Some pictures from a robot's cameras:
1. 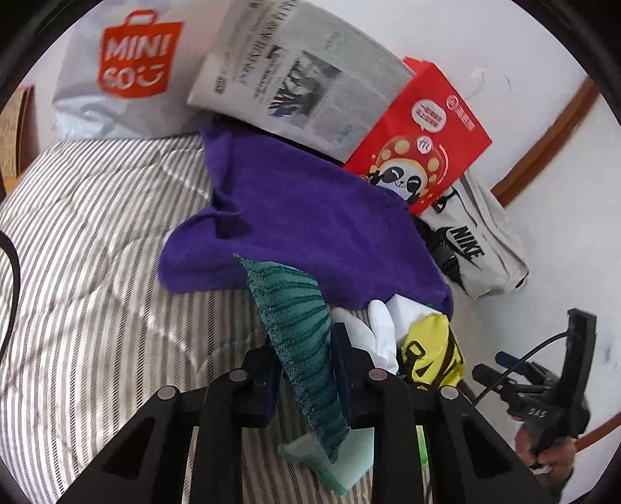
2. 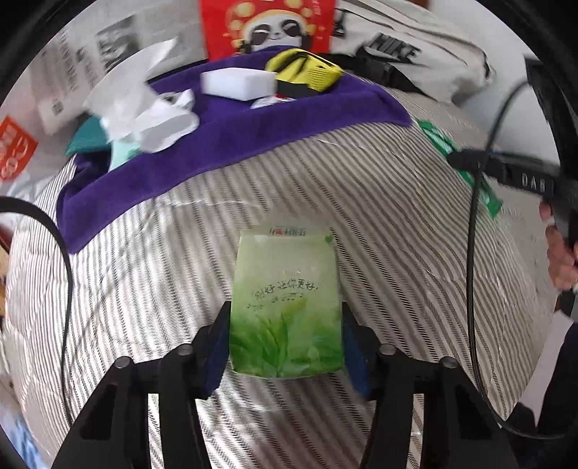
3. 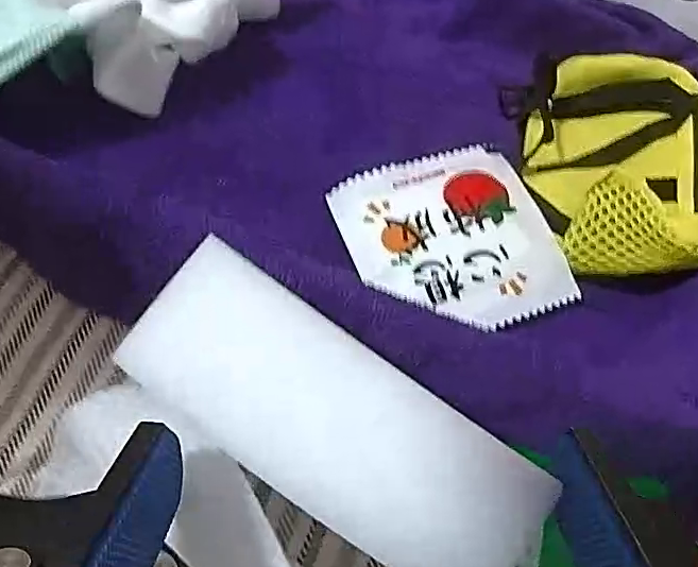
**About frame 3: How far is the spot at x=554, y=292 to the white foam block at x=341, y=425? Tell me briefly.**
About 10.4 cm apart.

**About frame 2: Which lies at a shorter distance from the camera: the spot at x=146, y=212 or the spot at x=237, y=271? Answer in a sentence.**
It looks like the spot at x=237, y=271 is nearer.

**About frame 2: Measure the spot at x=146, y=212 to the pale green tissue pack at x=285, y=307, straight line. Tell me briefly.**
About 13.8 cm, straight-line.

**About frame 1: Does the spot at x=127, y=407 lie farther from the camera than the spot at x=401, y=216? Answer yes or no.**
no

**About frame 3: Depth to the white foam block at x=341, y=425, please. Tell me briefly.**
Somewhere near 11.6 cm.

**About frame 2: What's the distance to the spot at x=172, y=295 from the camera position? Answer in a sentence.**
It's 12.6 cm away.

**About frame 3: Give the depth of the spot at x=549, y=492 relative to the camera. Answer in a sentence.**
I'd say 10.9 cm.

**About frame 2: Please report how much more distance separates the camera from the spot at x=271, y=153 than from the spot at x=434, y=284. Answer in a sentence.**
I'd say 5.1 cm.

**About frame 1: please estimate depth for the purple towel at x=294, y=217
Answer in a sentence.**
The depth is 26.7 cm.

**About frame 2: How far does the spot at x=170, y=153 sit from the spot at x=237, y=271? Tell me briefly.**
Approximately 11.2 cm.

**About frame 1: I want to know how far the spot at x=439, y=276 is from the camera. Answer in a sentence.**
Its depth is about 32.9 cm.

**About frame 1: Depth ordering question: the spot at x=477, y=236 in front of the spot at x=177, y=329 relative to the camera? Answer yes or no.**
no

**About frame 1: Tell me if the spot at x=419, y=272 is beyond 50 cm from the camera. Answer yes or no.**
no

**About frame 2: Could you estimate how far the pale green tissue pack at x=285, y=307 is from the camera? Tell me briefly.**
About 10.0 cm from the camera.

